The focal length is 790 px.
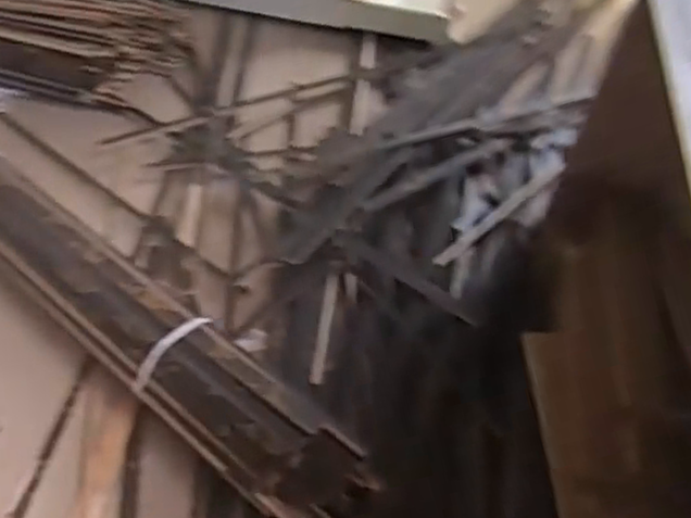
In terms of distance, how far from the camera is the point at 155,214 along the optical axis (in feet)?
6.50

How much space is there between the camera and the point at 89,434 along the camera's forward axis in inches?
60.66

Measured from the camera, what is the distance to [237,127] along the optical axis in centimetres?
205.6

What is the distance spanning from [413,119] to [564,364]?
2.642 feet

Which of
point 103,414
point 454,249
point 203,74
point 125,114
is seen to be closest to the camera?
point 103,414

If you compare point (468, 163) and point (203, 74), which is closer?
point (468, 163)

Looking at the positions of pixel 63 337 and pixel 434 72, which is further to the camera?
pixel 434 72

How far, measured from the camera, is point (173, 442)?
5.151ft

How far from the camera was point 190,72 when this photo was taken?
7.559 feet

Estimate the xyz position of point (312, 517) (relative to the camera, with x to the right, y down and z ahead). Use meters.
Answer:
(-0.059, 0.462, 1.407)

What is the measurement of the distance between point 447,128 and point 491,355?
24.32 inches

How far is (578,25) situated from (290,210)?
1287 millimetres

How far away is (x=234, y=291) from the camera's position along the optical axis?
5.845 ft

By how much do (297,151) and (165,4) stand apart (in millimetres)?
542

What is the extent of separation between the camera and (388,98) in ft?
7.15

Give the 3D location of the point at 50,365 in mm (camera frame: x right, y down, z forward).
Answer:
(-628, 227, 1639)

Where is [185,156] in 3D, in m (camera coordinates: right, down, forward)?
(-0.468, -0.298, 2.289)

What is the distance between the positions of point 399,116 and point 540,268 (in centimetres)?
59.4

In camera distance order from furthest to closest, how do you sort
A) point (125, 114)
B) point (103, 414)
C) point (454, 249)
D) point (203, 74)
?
point (203, 74)
point (125, 114)
point (454, 249)
point (103, 414)

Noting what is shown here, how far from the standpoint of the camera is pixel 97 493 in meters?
1.46

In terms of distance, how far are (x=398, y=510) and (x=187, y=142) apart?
1.23 metres

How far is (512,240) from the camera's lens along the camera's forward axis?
1904mm
